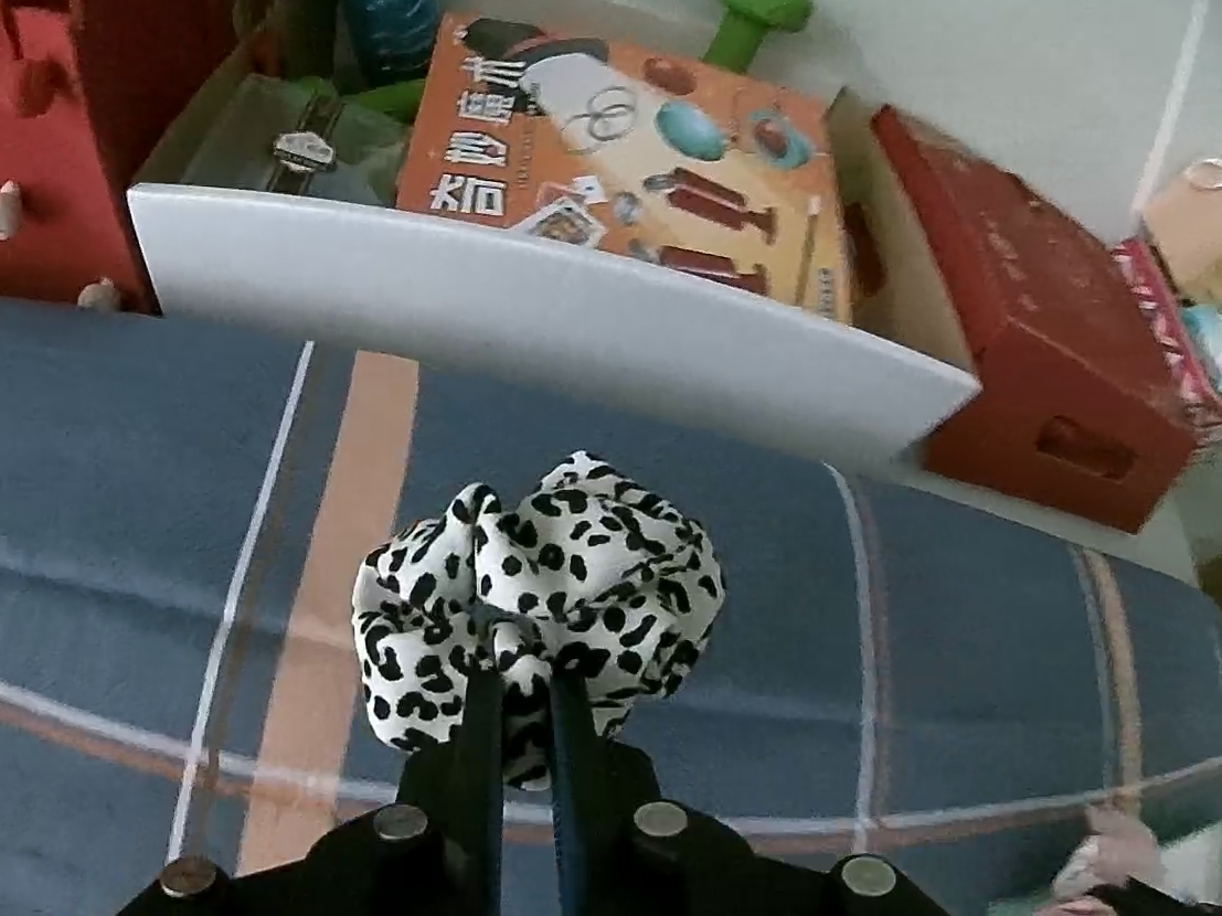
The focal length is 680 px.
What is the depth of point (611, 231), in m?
0.297
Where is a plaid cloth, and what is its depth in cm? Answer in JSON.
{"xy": [7, 637], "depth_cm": 17.8}
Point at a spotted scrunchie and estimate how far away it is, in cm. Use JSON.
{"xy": [595, 583], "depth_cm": 12.6}
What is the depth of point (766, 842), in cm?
20.7
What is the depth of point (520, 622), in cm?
12.3
